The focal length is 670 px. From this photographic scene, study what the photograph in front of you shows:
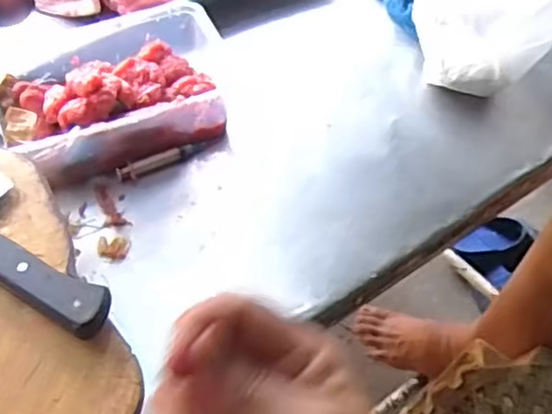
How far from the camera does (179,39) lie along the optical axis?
74.0 cm

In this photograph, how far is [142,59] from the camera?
0.698 meters

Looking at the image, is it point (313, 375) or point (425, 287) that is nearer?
point (313, 375)

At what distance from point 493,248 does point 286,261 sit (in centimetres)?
94.0

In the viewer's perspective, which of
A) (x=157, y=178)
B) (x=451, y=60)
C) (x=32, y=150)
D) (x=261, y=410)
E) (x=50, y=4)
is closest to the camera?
(x=261, y=410)

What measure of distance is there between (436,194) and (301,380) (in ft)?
1.460

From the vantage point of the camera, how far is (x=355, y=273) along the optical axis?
0.617 metres

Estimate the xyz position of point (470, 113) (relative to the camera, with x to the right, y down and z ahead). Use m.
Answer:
(0.210, -0.104, 0.775)

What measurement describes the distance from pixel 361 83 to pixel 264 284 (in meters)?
0.323

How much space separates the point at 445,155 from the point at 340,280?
19.1 centimetres

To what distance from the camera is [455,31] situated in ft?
2.442

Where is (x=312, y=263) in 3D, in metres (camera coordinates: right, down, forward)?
(0.030, 0.050, 0.628)

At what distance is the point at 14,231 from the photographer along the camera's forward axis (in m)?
0.512

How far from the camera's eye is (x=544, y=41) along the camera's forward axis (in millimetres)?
705

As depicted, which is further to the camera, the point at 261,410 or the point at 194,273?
the point at 194,273

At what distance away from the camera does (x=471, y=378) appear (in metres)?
0.835

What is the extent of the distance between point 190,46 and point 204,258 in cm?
26.5

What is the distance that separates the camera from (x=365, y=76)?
2.715 feet

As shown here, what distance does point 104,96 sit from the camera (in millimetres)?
635

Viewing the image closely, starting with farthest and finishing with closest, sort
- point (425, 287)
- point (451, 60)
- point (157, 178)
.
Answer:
point (425, 287) > point (451, 60) > point (157, 178)

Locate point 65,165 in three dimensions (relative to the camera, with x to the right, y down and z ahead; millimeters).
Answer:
(-210, -41, 643)

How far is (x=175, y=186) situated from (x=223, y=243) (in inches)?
3.18
